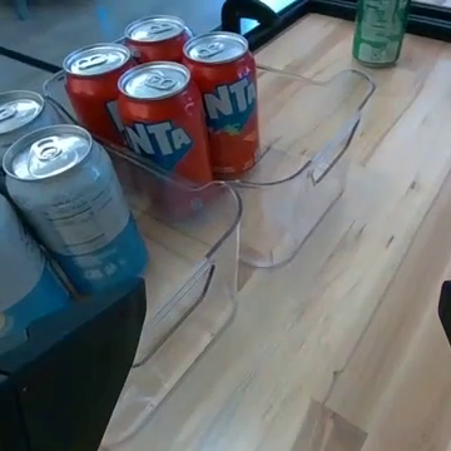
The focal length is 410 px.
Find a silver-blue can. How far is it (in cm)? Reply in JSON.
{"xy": [65, 188], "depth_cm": 24.9}
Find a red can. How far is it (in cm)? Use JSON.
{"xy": [221, 63], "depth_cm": 32.6}
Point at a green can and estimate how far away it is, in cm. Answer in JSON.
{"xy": [380, 55], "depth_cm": 54.2}
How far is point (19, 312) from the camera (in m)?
0.27
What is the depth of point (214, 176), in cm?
40.6
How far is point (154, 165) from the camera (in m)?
0.31
